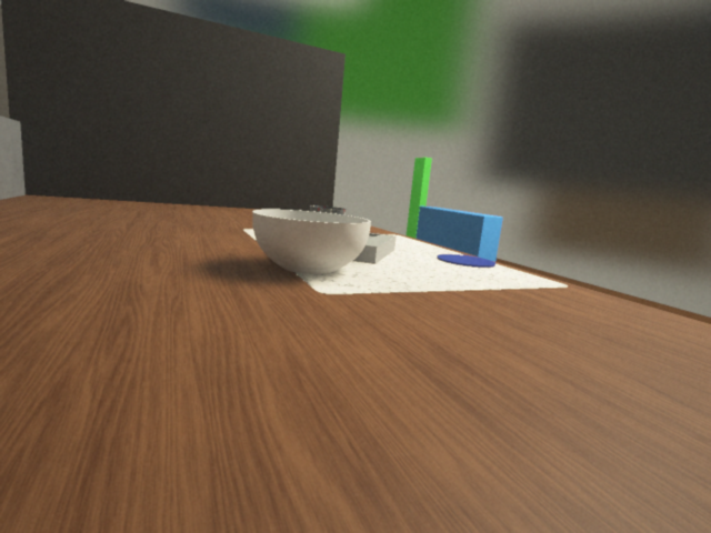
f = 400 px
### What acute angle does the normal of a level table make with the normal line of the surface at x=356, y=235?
84°.

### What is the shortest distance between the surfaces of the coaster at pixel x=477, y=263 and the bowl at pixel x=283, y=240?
17 cm.

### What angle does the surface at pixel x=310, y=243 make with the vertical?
14°.

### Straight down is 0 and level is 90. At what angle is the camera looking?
79°.

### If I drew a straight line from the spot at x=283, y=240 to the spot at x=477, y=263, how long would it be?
31 cm.

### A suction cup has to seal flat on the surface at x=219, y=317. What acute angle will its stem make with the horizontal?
90°.

